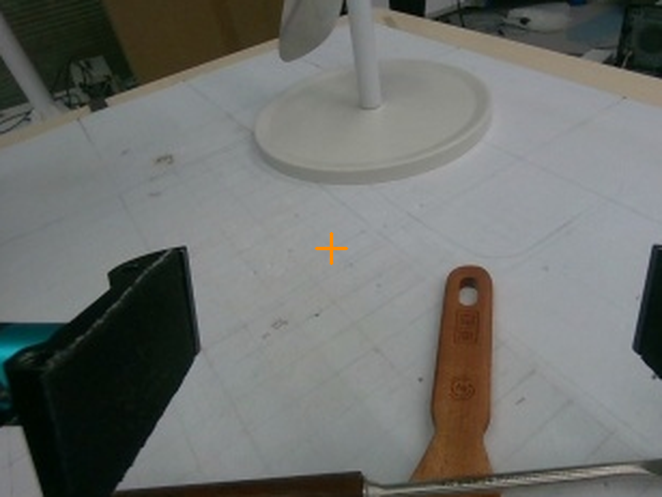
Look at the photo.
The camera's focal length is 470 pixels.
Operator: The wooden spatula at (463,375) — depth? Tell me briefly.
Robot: 0.203 metres, roughly.
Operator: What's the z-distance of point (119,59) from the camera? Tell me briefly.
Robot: Roughly 2.442 metres.
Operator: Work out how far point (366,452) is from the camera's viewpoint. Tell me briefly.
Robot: Approximately 0.195 metres.
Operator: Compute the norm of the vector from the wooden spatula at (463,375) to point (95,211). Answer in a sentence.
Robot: The distance is about 0.311 metres.
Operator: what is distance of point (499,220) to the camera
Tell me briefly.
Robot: About 0.286 metres.
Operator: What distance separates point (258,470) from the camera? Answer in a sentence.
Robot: The depth is 0.199 metres.
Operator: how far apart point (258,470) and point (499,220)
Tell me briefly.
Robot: Estimated: 0.196 metres.
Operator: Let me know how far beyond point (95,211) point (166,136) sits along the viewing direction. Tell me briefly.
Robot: By about 0.082 metres.
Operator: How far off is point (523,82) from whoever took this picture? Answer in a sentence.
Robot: I'd say 0.421 metres.
